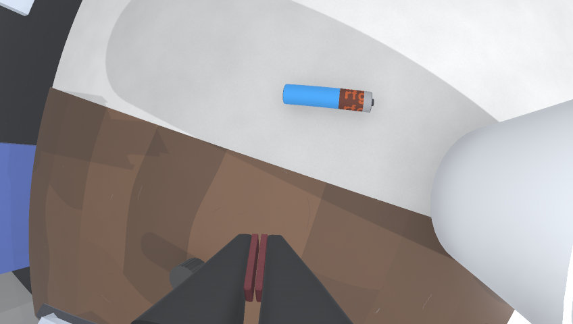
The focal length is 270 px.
You point straight at the surface at column 113, row 255 after moving 11.7 cm left and 6.5 cm down.
To line the gripper up with the battery, it should move 2.9 cm right and 4.0 cm up.
Looking through the wrist camera, the vertical separation between the gripper's forward line and the surface at column 59, row 265 is 9.8 cm down.
The Euclidean distance from the gripper fingertips to the surface at column 353, row 60 is 10.2 cm.
With respect to the fingers, the surface at column 59, row 265 is located on the left.
